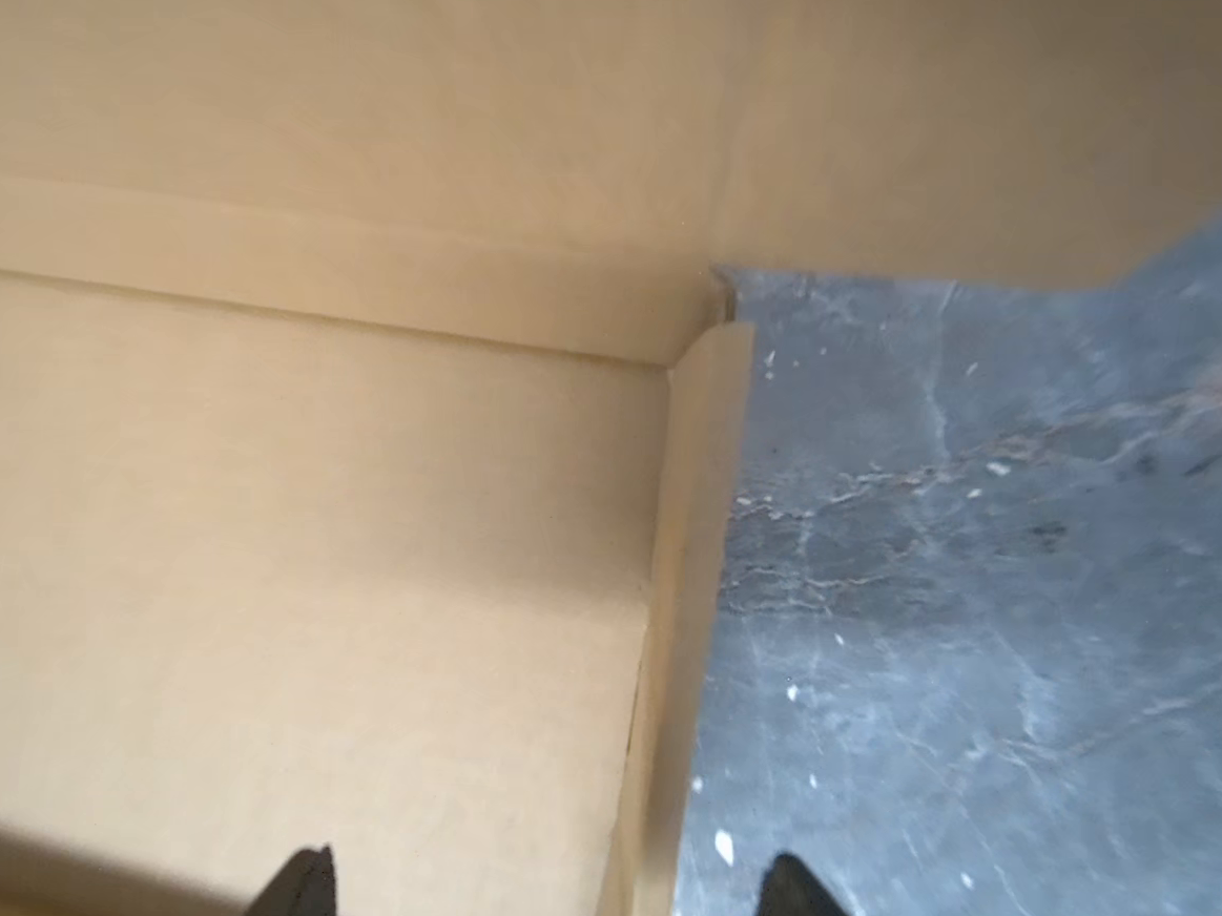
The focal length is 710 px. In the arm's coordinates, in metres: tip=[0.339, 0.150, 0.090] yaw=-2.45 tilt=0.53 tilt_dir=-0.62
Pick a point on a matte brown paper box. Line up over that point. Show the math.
Matte brown paper box: pixel (166, 359)
Where the gripper would land: (589, 715)
Gap right in the picture ≈ -0.112 m
Gap up in the picture ≈ 0.086 m
Picture right, in the arm's axes = (cos(yaw), sin(yaw)) = (cos(-2.45), sin(-2.45)) = (-0.770, -0.638)
Picture up, in the arm's axes = (-sin(yaw), cos(yaw)) = (0.638, -0.770)
Move = gap right × picture right + gap up × picture up = -0.112 × (-0.770, -0.638) + 0.086 × (0.638, -0.770) = (0.141, 0.005) m
New position = tip + move = (0.339, 0.150) + (0.141, 0.005) = (0.480, 0.155) m
Length of the move = √(0.141² + 0.005²) = 0.141 m
Already lined up (within 0.02 m)? 0.141 ≥ 0.02, so no
